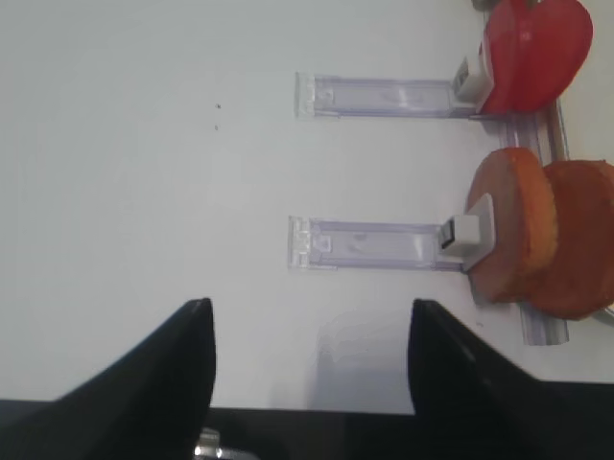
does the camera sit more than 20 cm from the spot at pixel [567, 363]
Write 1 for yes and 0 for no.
1
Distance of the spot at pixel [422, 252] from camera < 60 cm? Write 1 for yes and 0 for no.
1
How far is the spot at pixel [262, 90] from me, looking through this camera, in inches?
It's roughly 15.4 in from the lens.
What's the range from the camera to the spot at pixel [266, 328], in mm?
322 mm, roughly.
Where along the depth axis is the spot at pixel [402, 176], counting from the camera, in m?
About 0.363 m from the camera.
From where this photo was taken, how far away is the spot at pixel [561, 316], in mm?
It's roughly 286 mm from the lens.
